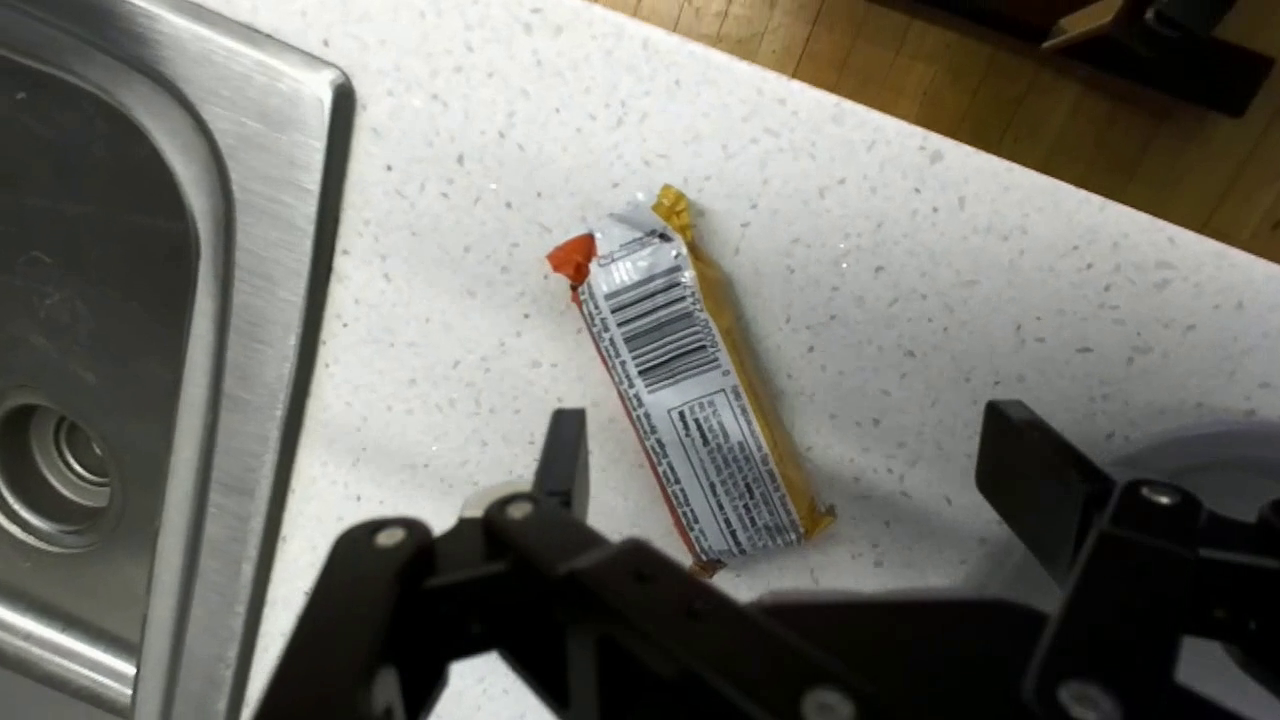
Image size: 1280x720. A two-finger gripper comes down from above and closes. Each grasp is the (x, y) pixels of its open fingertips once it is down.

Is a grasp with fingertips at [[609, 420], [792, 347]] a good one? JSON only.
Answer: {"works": true}

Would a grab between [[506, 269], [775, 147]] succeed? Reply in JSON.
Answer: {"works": false, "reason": "off_balance"}

